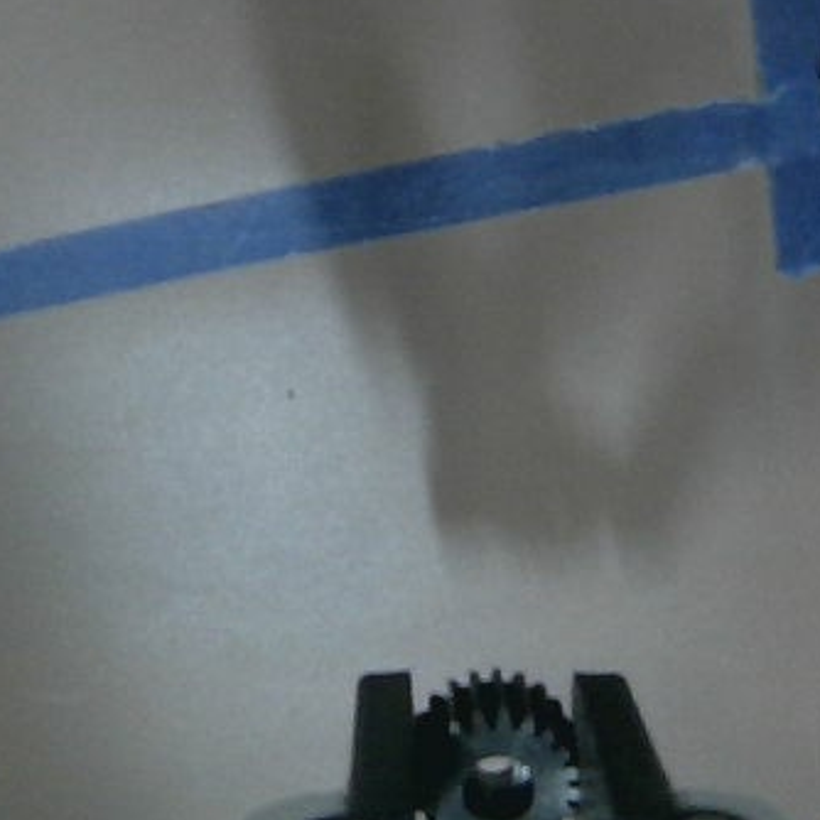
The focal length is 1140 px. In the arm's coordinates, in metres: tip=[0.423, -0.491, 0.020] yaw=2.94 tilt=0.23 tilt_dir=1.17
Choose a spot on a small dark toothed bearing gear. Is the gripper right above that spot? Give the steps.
Small dark toothed bearing gear: at (502, 789)
Spot straight below the gripper: (491, 745)
Error right in the image ≈ 0.001 m
Error up in the image ≈ -0.001 m
Image right, in the arm's axes = (cos(yaw), sin(yaw)) = (cos(2.94), sin(2.94)) = (-0.980, 0.200)
Image up, in the arm's axes = (-sin(yaw), cos(yaw)) = (-0.200, -0.980)
Move = error right × image right + error up × image up = 0.001 × (-0.980, 0.200) + (-0.001) × (-0.200, -0.980) = (-0.001, 0.001) m
Target = tip + move = (0.423, -0.491) + (-0.001, 0.001) = (0.422, -0.490) m
Distance to move = √((-0.001)² + 0.001²) = 0.001 m
Lined up (within 0.02 m)? 0.001 < 0.02, so yes
